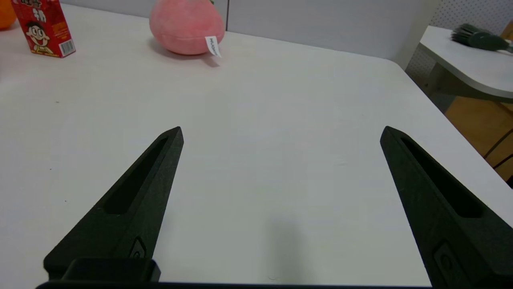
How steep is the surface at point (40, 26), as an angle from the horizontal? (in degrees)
about 88°
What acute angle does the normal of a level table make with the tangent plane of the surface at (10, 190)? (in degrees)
about 90°
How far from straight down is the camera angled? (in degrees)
about 51°
